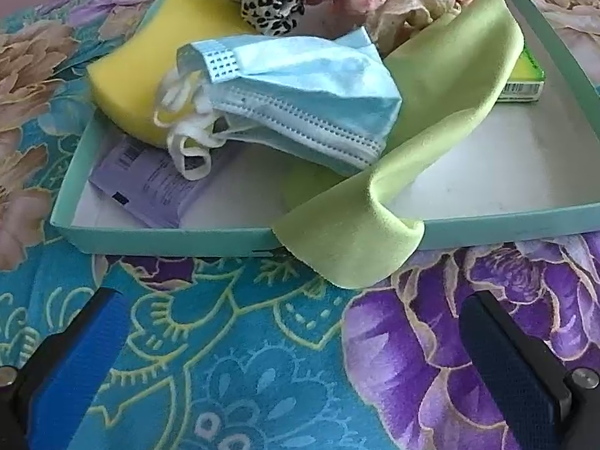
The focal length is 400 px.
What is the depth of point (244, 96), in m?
0.17
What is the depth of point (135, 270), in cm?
18.7
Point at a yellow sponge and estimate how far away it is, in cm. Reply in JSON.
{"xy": [125, 77], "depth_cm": 18.7}
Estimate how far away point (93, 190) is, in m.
0.21
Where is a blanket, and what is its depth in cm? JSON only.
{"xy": [274, 413], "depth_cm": 13.3}
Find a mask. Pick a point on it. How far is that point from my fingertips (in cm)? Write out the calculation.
Where the fingertips would meet: pixel (293, 285), depth: about 12.9 cm
Mask: pixel (321, 101), depth: about 16.5 cm
Ahead = object depth - fingertip depth = 16.5 - 12.9 = 3.6 cm
Right of the fingertips: about 1.2 cm
Down from the fingertips: about -6.7 cm
Distance = sqrt(ahead^2 + right^2 + down^2) = sqrt(3.6^2 + 1.2^2 + (-6.7)^2) = 7.7 cm
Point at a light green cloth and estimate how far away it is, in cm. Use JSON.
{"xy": [451, 72], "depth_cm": 17.1}
